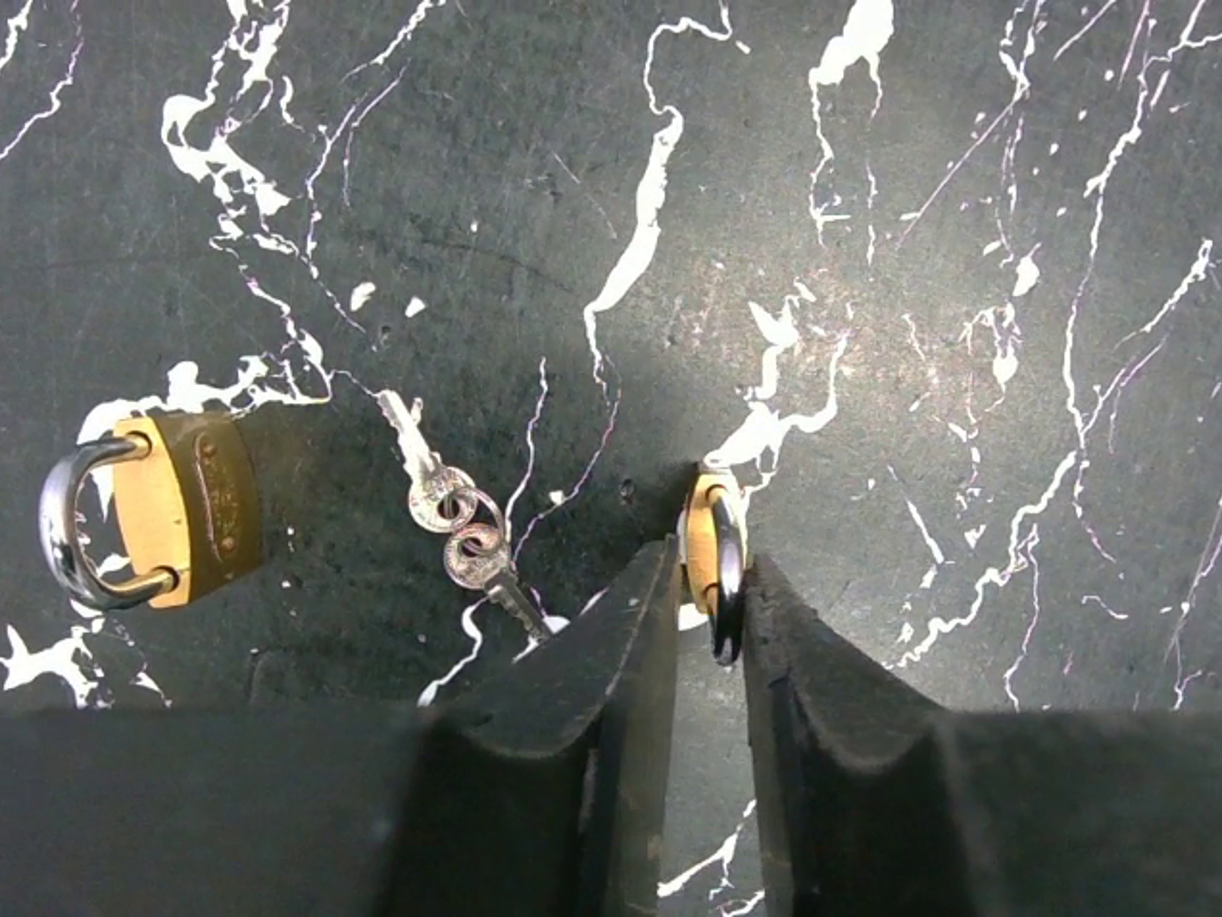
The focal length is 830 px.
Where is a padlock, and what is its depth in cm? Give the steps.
Pixel: (181, 475)
Opposite edges: (142, 417), (156, 605)
Span in the image = sqrt((156 - 142)^2 + (605 - 417)^2) = 189 px
True span: about 3.6 cm
Depth = focal length * true span / span in the image = 830 * 3.6 / 189 = 15.8 cm
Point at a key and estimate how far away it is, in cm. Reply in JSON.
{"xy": [442, 504], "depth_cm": 19.0}
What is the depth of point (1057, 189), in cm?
19.8
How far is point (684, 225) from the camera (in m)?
0.19
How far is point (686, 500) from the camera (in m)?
0.20
